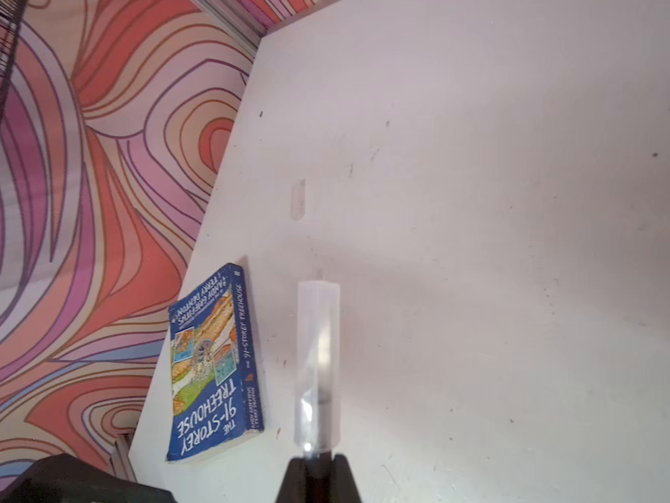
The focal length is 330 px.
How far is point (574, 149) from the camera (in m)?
0.212
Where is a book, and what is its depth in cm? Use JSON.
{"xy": [214, 375], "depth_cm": 38.9}
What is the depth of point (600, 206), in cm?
19.6
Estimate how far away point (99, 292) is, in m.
0.551
